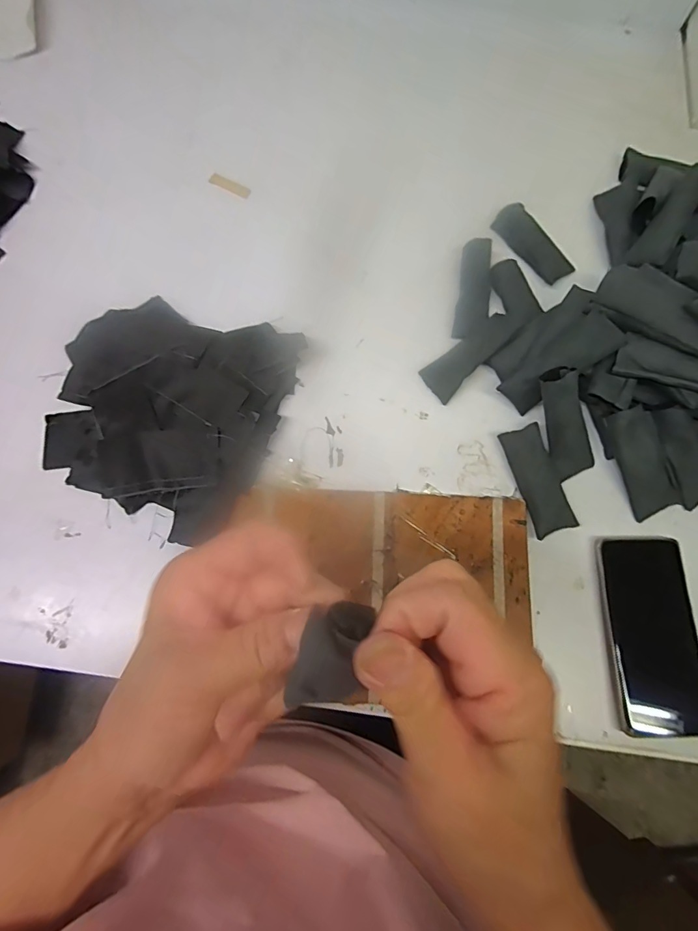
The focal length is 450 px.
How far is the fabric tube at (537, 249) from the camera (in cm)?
49.1
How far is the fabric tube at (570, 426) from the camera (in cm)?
40.7
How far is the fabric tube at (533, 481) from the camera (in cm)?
41.9
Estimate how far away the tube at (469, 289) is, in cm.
46.2
